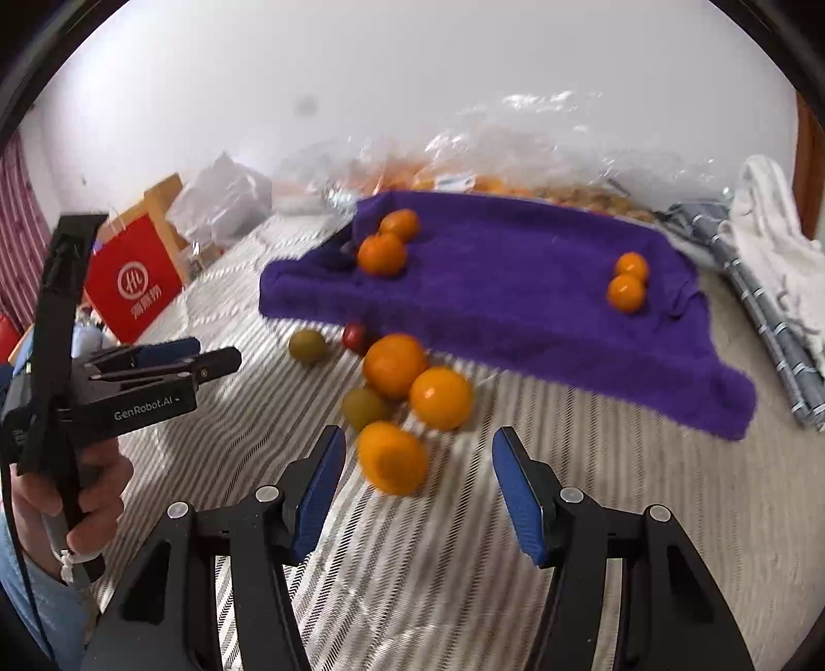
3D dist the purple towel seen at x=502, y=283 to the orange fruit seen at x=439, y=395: 13.6 cm
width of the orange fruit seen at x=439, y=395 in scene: 3.4 cm
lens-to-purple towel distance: 25.4 cm
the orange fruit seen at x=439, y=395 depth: 16.0 cm
